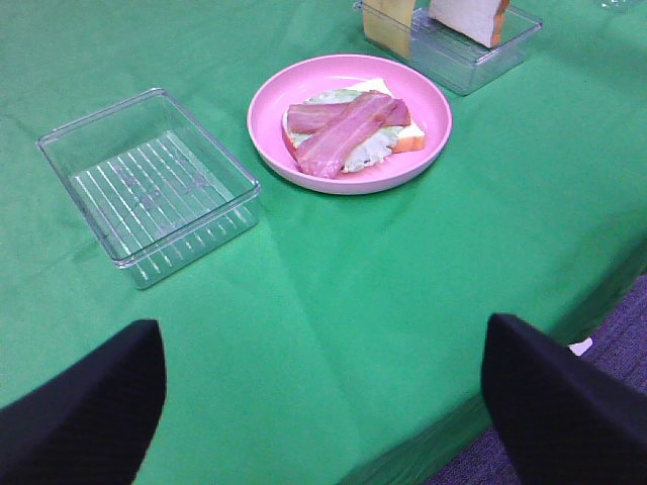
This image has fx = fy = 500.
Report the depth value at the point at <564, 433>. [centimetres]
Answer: ~8.6 cm
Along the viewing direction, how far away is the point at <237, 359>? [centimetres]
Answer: ~37.9 cm
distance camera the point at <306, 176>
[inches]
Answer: ~18.4 in
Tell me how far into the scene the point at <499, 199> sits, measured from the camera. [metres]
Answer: ~0.480 m
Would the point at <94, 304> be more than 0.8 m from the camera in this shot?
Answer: No
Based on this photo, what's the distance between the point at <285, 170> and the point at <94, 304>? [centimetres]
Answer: ~20.1 cm
